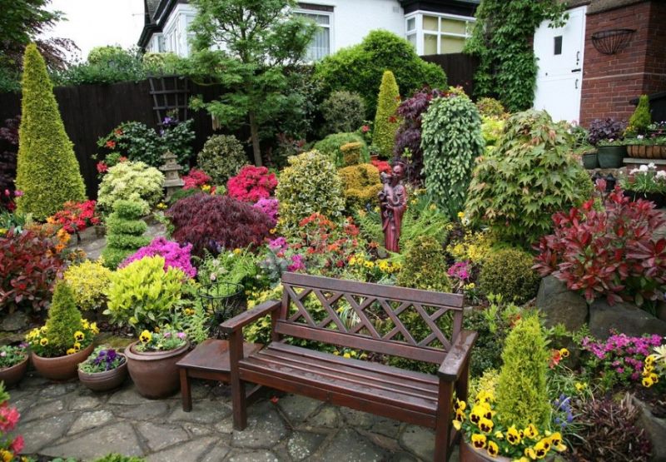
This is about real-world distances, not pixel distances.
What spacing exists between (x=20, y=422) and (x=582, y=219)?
4684mm

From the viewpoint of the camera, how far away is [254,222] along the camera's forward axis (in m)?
5.98

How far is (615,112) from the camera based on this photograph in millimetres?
10414

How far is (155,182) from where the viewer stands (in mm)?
8914

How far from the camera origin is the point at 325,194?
640 centimetres

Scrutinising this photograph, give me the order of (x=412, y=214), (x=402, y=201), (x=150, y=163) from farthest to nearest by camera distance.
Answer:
(x=150, y=163)
(x=412, y=214)
(x=402, y=201)

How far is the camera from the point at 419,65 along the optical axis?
504 inches

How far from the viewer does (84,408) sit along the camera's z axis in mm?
3668

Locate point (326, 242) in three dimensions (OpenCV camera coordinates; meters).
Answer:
(-0.07, 0.14, 5.52)

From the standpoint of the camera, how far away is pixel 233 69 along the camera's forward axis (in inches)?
356

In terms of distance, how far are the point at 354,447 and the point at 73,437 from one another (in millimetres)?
1949

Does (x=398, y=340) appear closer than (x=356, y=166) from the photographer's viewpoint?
Yes

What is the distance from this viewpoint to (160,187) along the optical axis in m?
8.94

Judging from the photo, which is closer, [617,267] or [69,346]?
[617,267]

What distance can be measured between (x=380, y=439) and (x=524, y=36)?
1260 cm

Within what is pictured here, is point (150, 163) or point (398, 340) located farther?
point (150, 163)

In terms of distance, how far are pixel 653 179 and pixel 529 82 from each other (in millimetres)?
7457

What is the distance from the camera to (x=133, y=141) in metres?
9.83

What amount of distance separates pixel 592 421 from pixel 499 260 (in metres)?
1.71

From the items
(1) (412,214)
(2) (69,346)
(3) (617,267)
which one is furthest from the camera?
(1) (412,214)

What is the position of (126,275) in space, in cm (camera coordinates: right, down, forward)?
(-182, 39, 417)

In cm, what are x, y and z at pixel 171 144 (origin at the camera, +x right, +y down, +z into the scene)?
(-343, -183, 1005)

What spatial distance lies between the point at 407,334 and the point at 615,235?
1.71 metres
